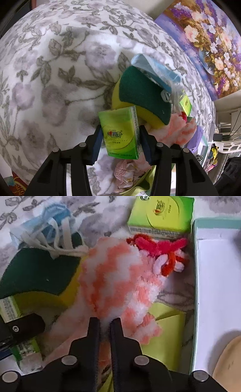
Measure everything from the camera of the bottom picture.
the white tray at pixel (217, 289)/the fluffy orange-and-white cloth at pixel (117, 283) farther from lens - the white tray
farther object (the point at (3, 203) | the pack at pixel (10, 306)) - the point at (3, 203)
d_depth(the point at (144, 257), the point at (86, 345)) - 0.055 m
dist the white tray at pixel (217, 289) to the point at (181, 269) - 0.040 m
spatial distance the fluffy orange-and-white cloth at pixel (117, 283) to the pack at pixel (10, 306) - 0.105 m
